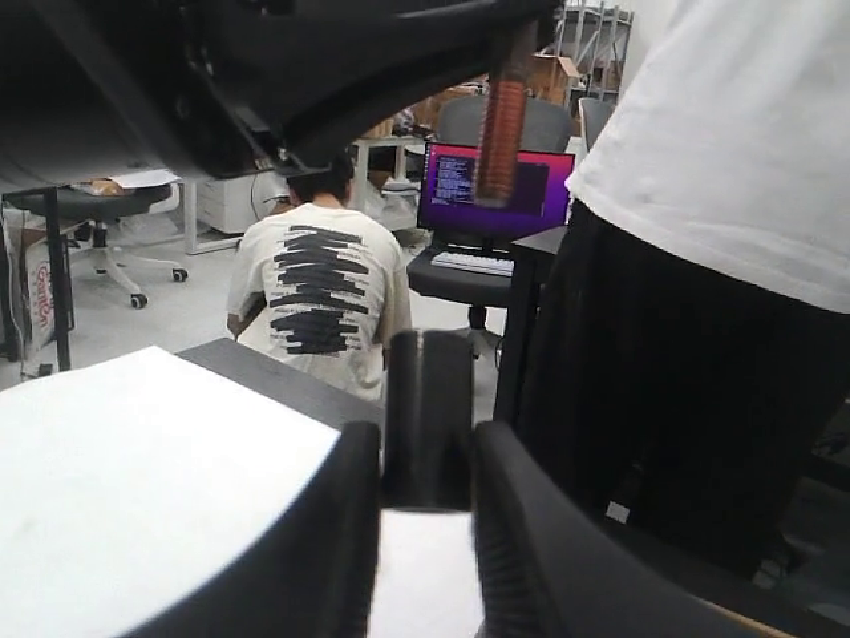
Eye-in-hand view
Compute the depth of the black sleeve in camera coordinates.
The black sleeve sits about 4.6 inches away.
How much is the width of the black sleeve?
0.6 inches wide.
Length of the black sleeve?
Roughly 1.3 inches.
